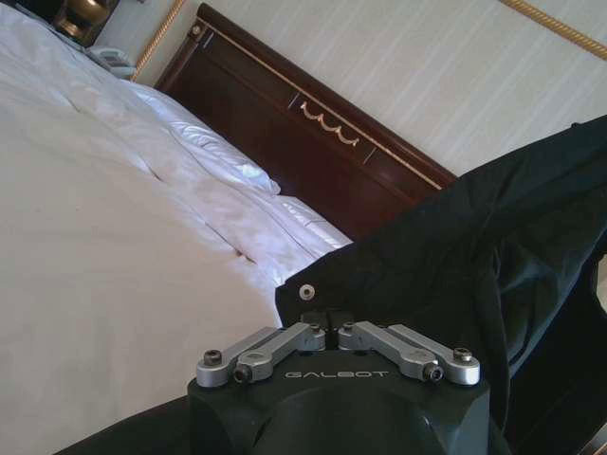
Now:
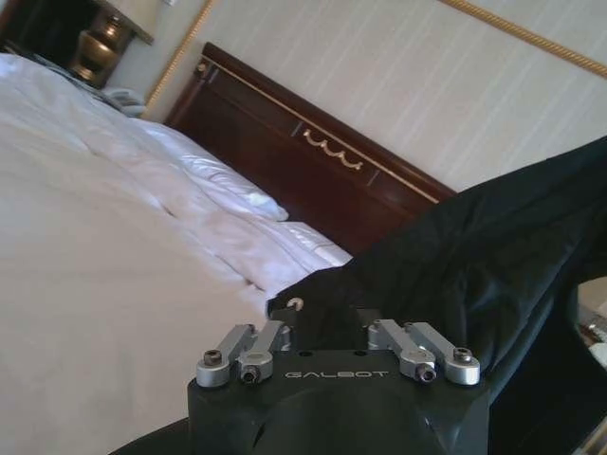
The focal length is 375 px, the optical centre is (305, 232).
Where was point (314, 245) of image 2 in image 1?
[307, 221]
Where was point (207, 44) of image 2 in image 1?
[202, 4]
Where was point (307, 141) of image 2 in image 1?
[304, 114]
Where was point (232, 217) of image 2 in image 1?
[224, 186]
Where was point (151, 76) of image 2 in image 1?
[142, 37]
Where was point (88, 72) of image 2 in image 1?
[75, 28]
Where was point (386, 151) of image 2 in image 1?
[384, 128]
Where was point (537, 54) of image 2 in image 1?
[544, 35]
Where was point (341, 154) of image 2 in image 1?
[338, 129]
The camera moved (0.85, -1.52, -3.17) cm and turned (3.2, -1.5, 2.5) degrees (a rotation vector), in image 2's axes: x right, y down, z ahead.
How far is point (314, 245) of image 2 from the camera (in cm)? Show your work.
In image 1: (307, 221)
Lens distortion: small
Without the rotation = (307, 221) rotated by (-3.2, 1.5, -2.5) degrees = (317, 242)
Disparity in x = 317 - 314 = 3 px, too small to triangulate
Estimated depth ≈ 143.7 cm
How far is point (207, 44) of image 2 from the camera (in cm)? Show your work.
In image 1: (202, 4)
Lens distortion: small
Without the rotation = (202, 4) rotated by (-3.2, 1.5, -2.5) degrees = (206, 37)
Disparity in y = 37 - 44 = -7 px, too small to triangulate
Estimated depth ≈ 211.5 cm
